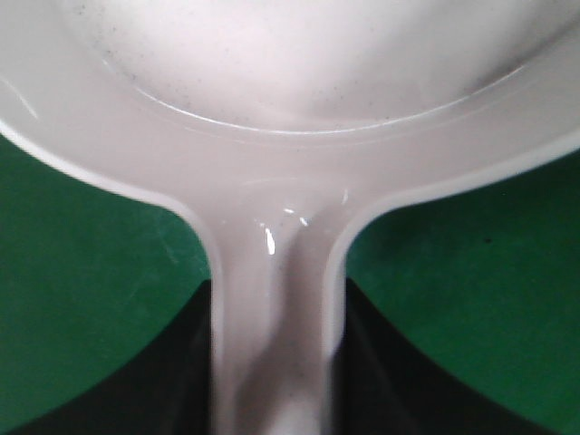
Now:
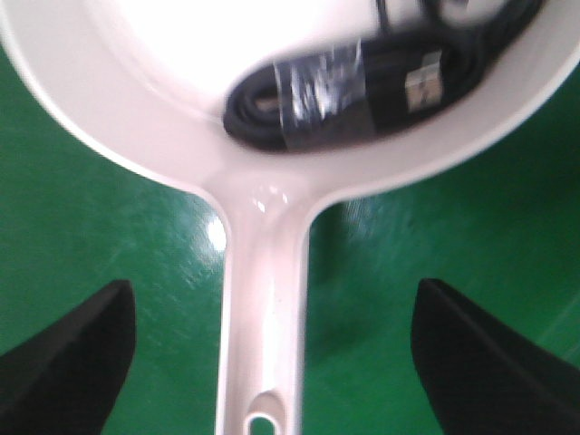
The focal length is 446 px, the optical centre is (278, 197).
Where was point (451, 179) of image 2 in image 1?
[541, 183]
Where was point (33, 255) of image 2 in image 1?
[45, 293]
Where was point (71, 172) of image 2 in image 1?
[79, 199]
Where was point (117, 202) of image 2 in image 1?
[134, 230]
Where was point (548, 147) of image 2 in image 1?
out of view
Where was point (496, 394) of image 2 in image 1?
on the gripper
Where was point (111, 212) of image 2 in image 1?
[129, 241]
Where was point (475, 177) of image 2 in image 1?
[571, 178]
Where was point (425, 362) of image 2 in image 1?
on the gripper
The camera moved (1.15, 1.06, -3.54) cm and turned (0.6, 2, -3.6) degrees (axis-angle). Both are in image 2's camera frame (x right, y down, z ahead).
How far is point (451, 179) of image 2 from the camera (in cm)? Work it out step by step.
In image 1: (541, 183)
Lens distortion: small
With the camera's turn undone = (541, 183) rotated by (-0.6, -2, 3.6) degrees = (521, 204)
Shift in x = 521 - 451 = 70 px
Pixels from centre = 521 - 278 = 243 px
Depth = (focal length * move right - pixels from centre * move ahead) / shift = (446 * 1.15 - 243 * (-3.54)) / 70 = (512.9 - (-860.22)) / 70 = 1373.12 / 70 = 19.6 cm
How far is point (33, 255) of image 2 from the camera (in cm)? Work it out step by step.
In image 1: (45, 293)
Lens distortion: small
With the camera's turn undone = (45, 293) rotated by (-0.6, -2, 3.6) degrees = (18, 284)
Shift in y = 284 - 255 = 29 px
Pixels from centre = 284 - 197 = 87 px
Depth = (focal length * move down - pixels from centre * move ahead) / shift = (446 * 1.06 - 87 * (-3.54)) / 29 = (472.76 - (-307.98)) / 29 = 780.74 / 29 = 26.9 cm
